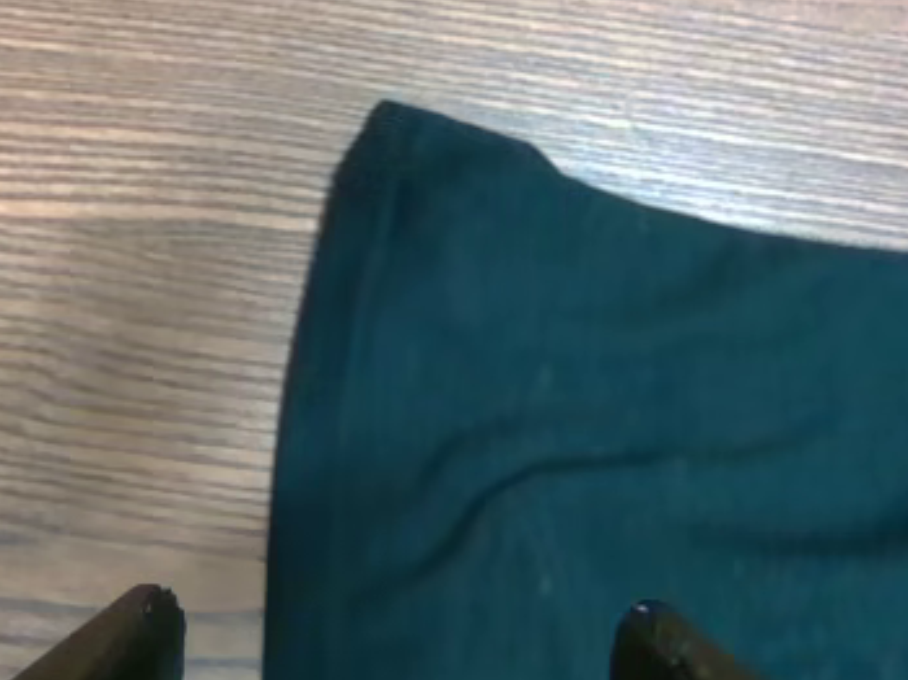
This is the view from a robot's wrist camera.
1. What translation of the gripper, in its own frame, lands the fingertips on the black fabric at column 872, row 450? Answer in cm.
13.1 centimeters to the right, 5.9 centimeters down and 12.5 centimeters forward.
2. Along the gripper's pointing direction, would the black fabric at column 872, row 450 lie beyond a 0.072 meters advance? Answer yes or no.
yes
